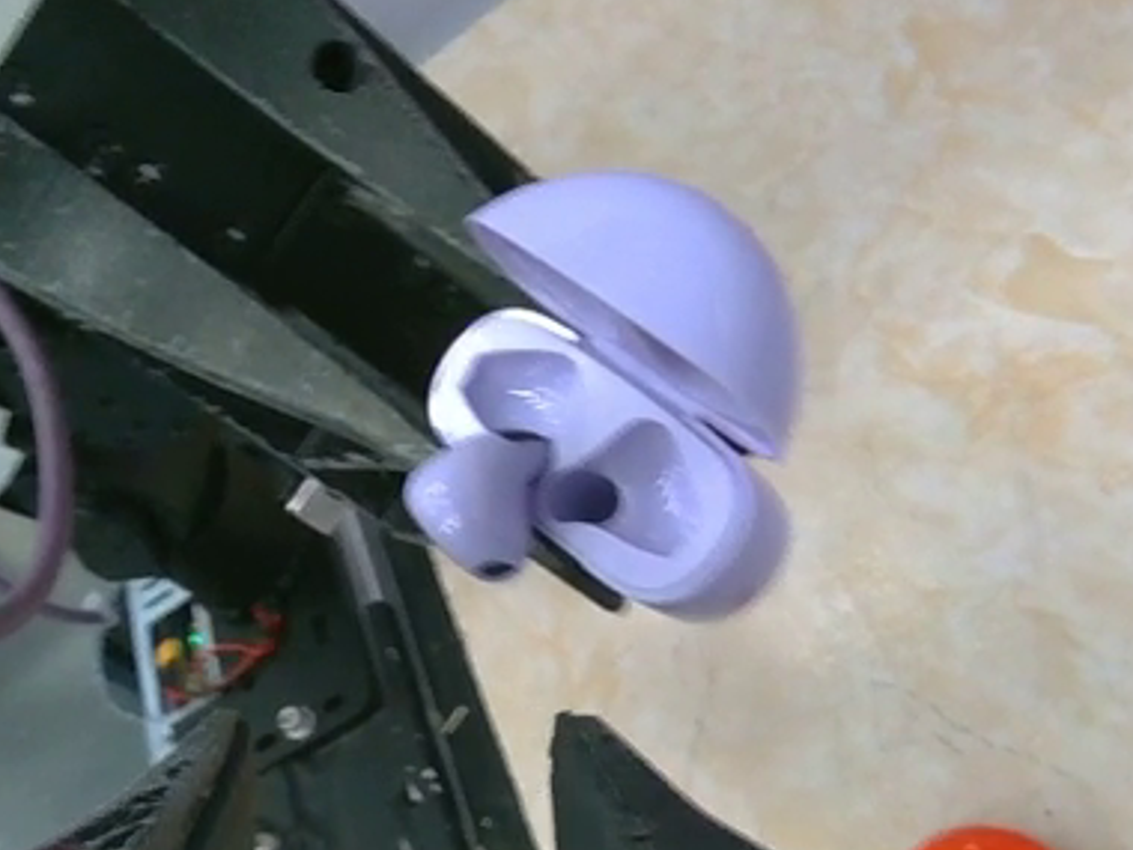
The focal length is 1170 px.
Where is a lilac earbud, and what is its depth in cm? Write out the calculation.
Position in the image: (472, 493)
Endpoints: (405, 488), (531, 513)
Apparent size = sqrt((531 - 405)^2 + (513 - 488)^2) = 128 px
True size ≈ 1.5 cm
Distance from the camera = focal length * true size / apparent size = 1170 * 1.5 / 128 = 13.7 cm
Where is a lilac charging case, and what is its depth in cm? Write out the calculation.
Position in the image: (663, 371)
Endpoints: (598, 578), (633, 174)
Apparent size = sqrt((633 - 598)^2 + (578 - 174)^2) = 406 px
True size ≈ 4.4 cm
Distance from the camera = focal length * true size / apparent size = 1170 * 4.4 / 406 = 12.7 cm
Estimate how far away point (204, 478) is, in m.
0.440
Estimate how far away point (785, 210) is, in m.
0.458
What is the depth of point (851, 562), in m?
0.388
